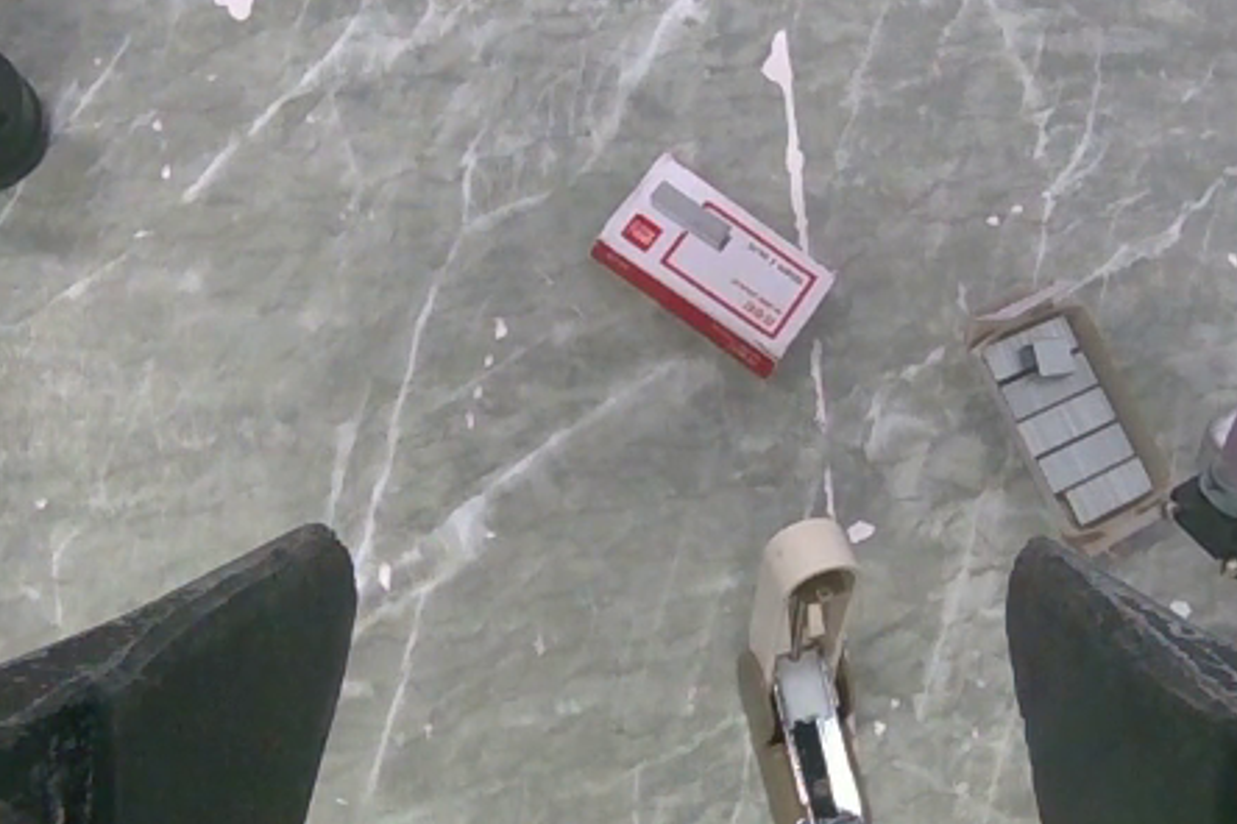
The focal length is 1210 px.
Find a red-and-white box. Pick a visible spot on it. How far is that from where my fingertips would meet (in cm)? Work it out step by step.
Where the fingertips would meet: at (674, 558), depth ≈ 14.9 cm
Red-and-white box: at (689, 249), depth ≈ 37.6 cm
Ahead = object depth - fingertip depth = 37.6 - 14.9 = 22.7 cm
Right of the fingertips ≈ -0.5 cm
Down from the fingertips ≈ -7.0 cm
Distance = sqrt(ahead^2 + right^2 + down^2) = sqrt(22.7^2 + (-0.5)^2 + (-7.0)^2) = 23.8 cm
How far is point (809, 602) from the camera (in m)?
0.311
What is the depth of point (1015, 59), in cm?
43.8
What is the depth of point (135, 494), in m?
0.340
